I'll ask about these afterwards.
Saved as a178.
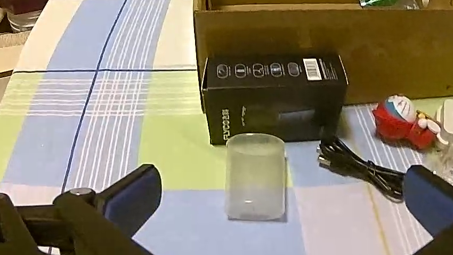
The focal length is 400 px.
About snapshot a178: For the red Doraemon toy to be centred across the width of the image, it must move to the left.
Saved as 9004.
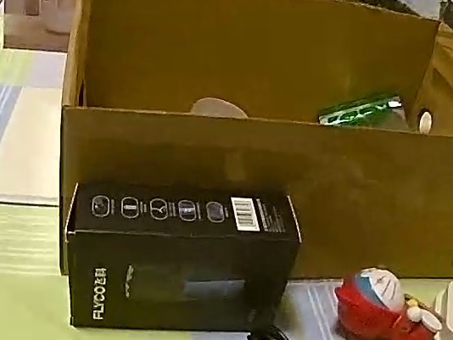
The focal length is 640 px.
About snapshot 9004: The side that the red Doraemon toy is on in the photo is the right.
